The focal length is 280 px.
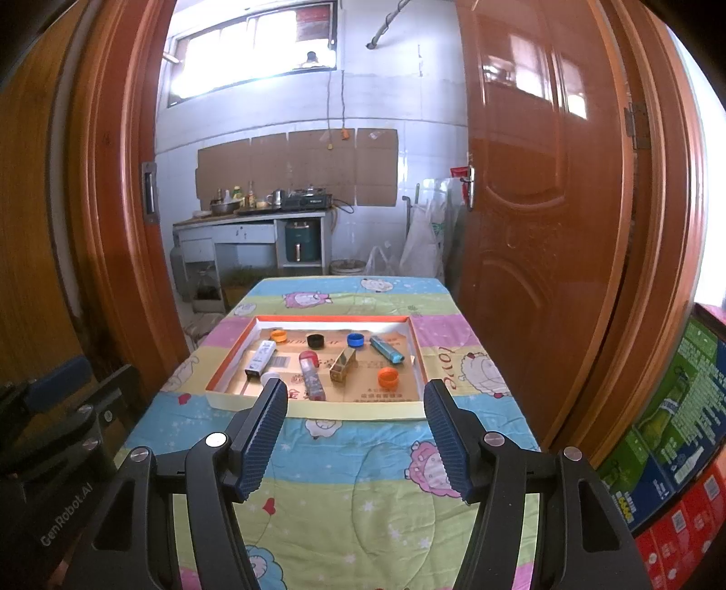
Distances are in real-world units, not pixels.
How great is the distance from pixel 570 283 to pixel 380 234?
5.984 feet

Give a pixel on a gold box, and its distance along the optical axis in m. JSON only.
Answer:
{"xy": [343, 364], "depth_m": 0.404}

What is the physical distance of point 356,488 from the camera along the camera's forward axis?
0.799ft

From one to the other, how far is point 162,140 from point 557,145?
3.081 meters

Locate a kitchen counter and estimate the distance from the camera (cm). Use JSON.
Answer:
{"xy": [254, 227], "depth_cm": 175.1}

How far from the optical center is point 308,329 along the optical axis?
1.739 ft

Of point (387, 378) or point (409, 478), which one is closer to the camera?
point (409, 478)

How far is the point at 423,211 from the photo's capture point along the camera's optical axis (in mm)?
1664

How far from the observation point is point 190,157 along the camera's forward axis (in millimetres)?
1972

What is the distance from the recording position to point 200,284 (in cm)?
205.3

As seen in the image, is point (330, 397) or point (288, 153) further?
point (288, 153)

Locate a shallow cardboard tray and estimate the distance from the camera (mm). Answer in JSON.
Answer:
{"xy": [354, 411], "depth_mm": 322}

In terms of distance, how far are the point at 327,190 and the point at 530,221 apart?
179.4 cm

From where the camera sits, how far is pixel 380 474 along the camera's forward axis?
25.9 cm

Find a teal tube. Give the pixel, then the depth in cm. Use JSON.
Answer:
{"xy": [386, 348], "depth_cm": 44.5}

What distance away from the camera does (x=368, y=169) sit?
2.042 metres

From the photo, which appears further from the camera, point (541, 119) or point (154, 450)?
point (541, 119)

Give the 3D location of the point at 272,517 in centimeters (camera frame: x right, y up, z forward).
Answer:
(-8.2, -20.0, 20.8)

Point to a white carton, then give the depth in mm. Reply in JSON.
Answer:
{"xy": [262, 356], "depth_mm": 425}

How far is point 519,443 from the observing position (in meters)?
0.277

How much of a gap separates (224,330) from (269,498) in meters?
0.384

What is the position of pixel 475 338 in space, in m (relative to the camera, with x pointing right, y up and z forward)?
(0.228, -0.054, 0.508)

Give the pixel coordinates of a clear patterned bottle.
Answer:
(312, 377)
